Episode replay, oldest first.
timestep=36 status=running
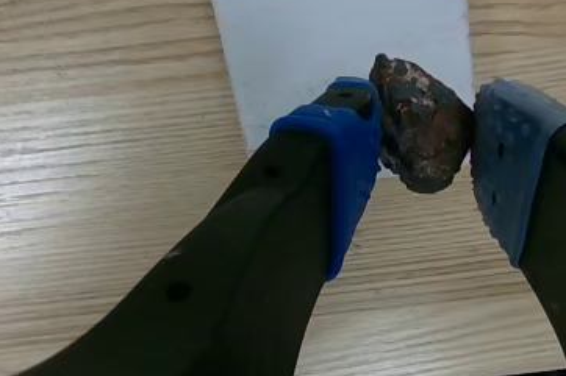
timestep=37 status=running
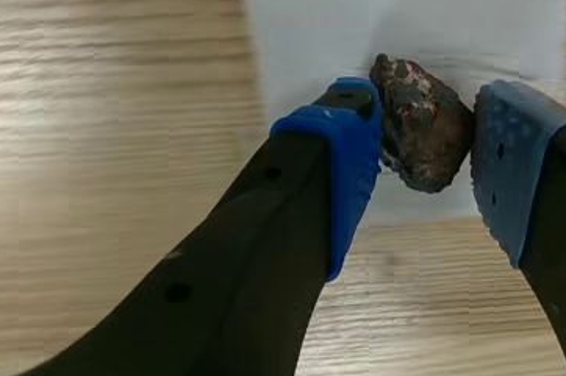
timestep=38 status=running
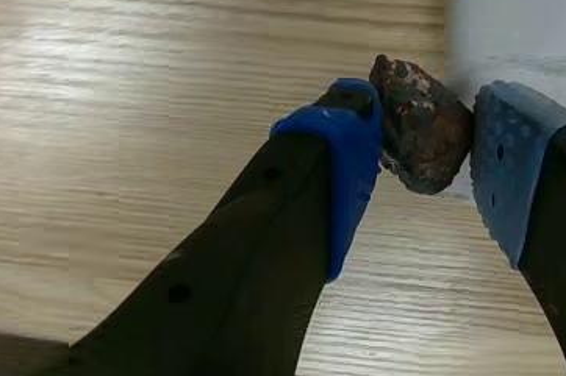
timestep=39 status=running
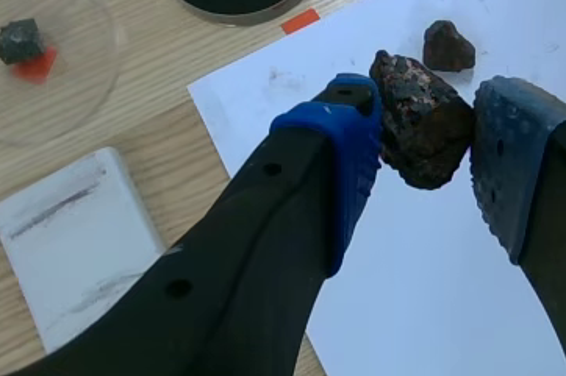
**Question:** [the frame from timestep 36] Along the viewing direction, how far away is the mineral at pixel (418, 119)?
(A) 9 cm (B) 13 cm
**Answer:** (B)

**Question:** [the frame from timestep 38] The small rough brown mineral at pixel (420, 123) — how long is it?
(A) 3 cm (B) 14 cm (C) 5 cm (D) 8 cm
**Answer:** (A)

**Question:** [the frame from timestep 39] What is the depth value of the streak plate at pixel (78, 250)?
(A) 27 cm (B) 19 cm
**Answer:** (A)

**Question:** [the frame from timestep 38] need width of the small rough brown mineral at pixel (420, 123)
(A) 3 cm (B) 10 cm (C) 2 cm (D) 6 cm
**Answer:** (C)

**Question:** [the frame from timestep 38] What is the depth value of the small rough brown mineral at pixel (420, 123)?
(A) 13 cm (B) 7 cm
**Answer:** (A)

